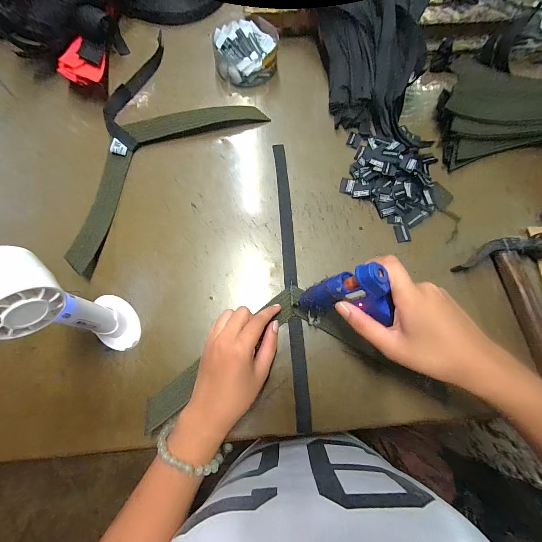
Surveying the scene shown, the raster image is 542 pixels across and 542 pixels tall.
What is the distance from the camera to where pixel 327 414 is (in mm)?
300

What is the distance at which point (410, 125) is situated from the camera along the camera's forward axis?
0.408 m

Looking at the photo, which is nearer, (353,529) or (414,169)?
(353,529)

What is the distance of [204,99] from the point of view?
16.36 inches

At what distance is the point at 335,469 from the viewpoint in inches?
9.74

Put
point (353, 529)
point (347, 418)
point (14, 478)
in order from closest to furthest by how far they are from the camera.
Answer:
point (353, 529) → point (347, 418) → point (14, 478)

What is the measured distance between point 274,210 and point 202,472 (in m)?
0.302

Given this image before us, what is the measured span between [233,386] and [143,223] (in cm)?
24.1

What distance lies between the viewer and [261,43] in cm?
40.5

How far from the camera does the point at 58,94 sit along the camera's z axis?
0.399 m

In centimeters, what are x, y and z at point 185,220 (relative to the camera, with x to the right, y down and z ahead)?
(-11.5, -6.8, 35.9)

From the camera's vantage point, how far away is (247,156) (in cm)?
38.9

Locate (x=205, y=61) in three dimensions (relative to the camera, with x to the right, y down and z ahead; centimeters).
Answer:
(-10.6, -34.0, 43.3)

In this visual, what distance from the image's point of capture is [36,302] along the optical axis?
0.187 m

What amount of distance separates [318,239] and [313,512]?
27.5 centimetres

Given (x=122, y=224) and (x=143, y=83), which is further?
(x=143, y=83)

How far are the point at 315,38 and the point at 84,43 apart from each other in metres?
0.354

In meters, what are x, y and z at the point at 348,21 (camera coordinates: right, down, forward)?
(0.109, -0.352, 0.376)

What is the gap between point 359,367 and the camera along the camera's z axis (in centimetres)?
31.8

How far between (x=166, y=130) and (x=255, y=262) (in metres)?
0.238

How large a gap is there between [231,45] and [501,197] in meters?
0.459

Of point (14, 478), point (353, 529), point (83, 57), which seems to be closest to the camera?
point (353, 529)

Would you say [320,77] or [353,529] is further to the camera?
[320,77]
